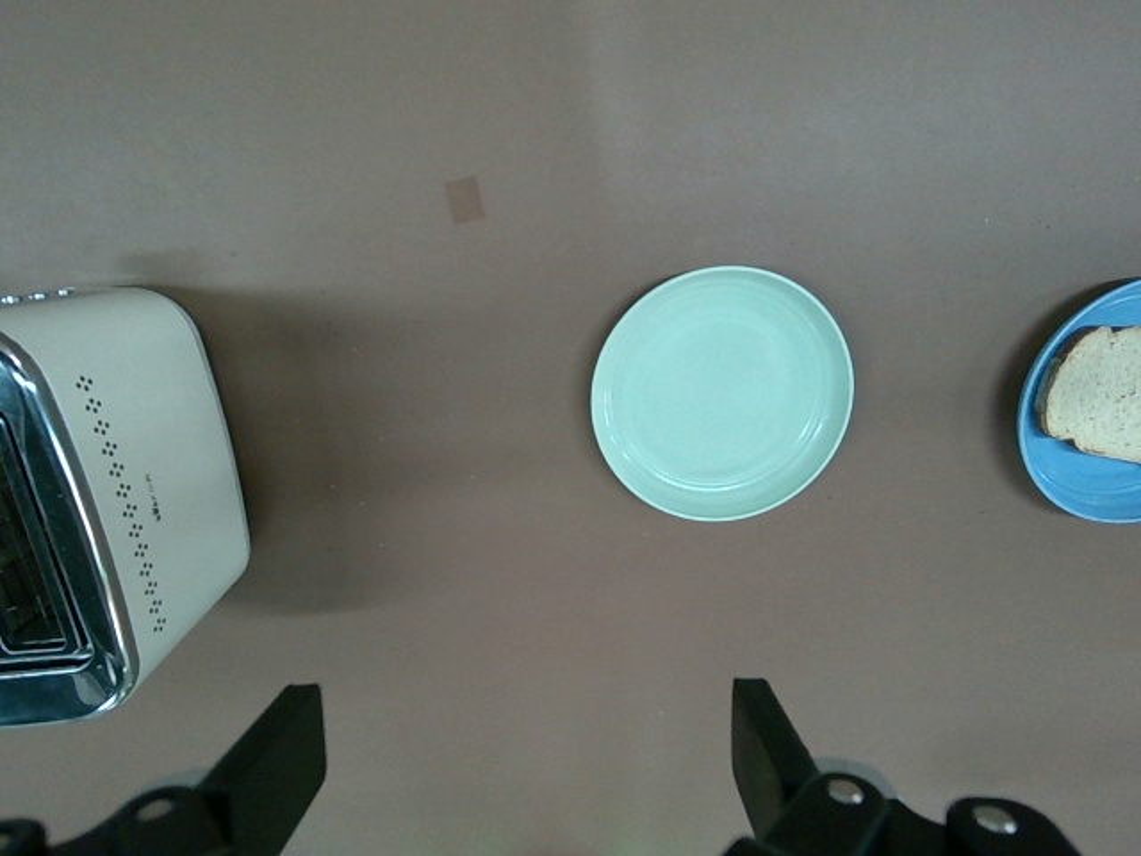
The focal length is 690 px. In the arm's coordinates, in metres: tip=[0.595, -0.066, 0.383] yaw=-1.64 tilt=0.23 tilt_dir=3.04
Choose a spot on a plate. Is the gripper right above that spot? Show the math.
Plate: at (722, 375)
Going straight down, the gripper lands at: (564, 359)
Offset right in the image ≈ 0.122 m
Offset up in the image ≈ -0.014 m
Image right, in the arm's axes = (cos(yaw), sin(yaw)) = (cos(-1.64), sin(-1.64)) = (-0.069, -0.998)
Image up, in the arm's axes = (-sin(yaw), cos(yaw)) = (0.998, -0.069)
Move = offset right × image right + offset up × image up = 0.122 × (-0.069, -0.998) + (-0.014) × (0.998, -0.069) = (-0.022, -0.121) m
Target = tip + move = (0.595, -0.066) + (-0.022, -0.121) = (0.573, -0.187) m
Length of the move = √((-0.022)² + (-0.121)²) = 0.123 m
Lined up (within 0.02 m)? 0.123 ≥ 0.02, so no
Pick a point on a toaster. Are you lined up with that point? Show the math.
Toaster: at (125, 535)
Going straight down, the gripper lands at: (564, 359)
Offset right in the image ≈ -0.260 m
Offset up in the image ≈ -0.067 m
Image right, in the arm's axes = (cos(yaw), sin(yaw)) = (cos(-1.64), sin(-1.64)) = (-0.069, -0.998)
Image up, in the arm's axes = (-sin(yaw), cos(yaw)) = (0.998, -0.069)
Move = offset right × image right + offset up × image up = -0.260 × (-0.069, -0.998) + (-0.067) × (0.998, -0.069) = (-0.049, 0.264) m
Target = tip + move = (0.595, -0.066) + (-0.049, 0.264) = (0.546, 0.198) m
Length of the move = √((-0.049)² + 0.264²) = 0.269 m
Lined up (within 0.02 m)? 0.269 ≥ 0.02, so no
